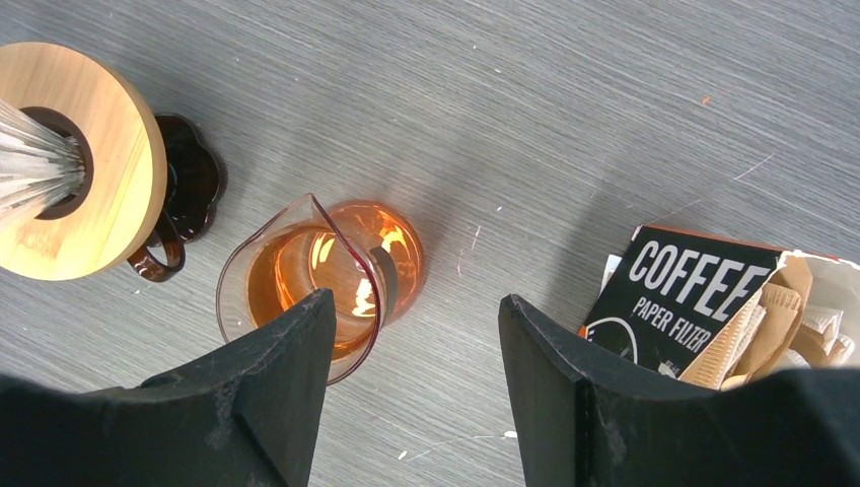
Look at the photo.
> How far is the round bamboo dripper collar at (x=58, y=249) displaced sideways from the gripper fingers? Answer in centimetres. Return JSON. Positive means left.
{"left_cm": 18.8}
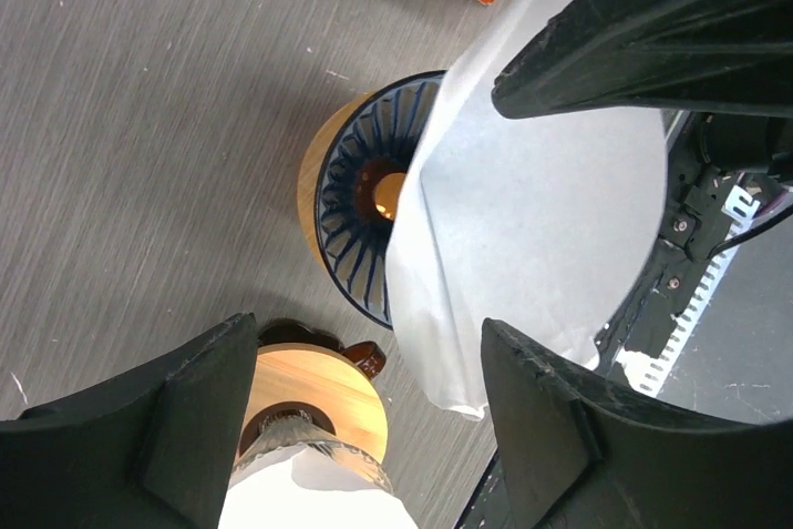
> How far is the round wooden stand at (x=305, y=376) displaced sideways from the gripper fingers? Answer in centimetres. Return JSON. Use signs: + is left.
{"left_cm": 3.8}
